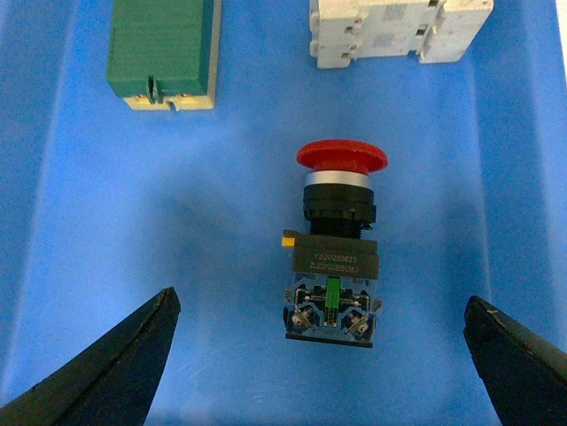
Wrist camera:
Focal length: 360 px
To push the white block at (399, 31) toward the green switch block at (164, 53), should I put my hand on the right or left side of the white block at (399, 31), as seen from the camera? right
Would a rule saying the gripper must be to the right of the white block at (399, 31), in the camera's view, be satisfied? no
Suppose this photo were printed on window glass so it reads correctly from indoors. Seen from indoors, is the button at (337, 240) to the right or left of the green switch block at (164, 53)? right
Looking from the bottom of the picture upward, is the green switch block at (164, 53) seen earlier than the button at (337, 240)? no
